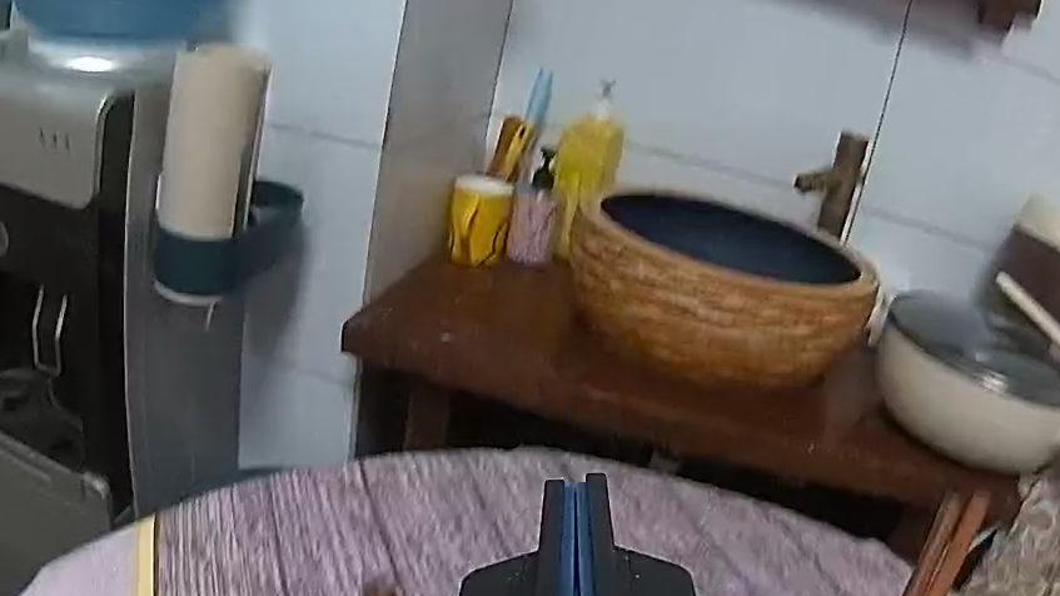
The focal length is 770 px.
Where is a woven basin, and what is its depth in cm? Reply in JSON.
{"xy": [720, 274], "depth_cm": 76.1}
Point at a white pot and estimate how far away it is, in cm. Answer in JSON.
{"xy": [984, 376], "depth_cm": 72.0}
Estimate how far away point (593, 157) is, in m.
1.103
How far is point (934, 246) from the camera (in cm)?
112.0
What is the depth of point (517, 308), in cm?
94.3
